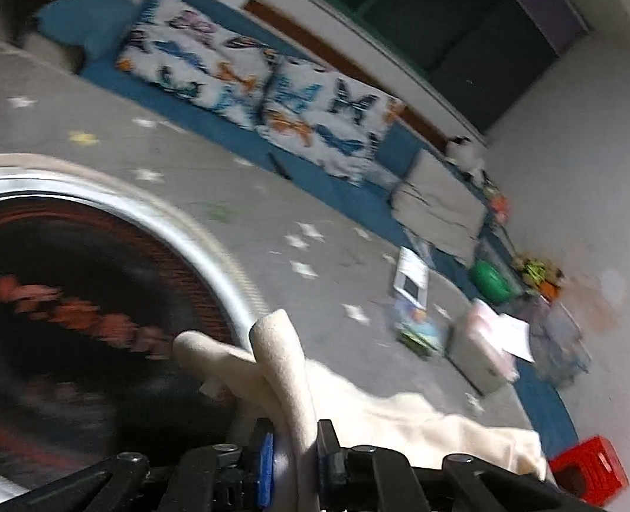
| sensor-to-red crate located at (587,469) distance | 5 feet |
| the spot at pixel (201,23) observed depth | 5 feet |
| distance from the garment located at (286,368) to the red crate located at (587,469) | 6 feet |
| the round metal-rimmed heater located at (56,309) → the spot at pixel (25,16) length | 10 feet |
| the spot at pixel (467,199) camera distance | 8 feet |
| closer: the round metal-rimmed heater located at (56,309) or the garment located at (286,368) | the garment |
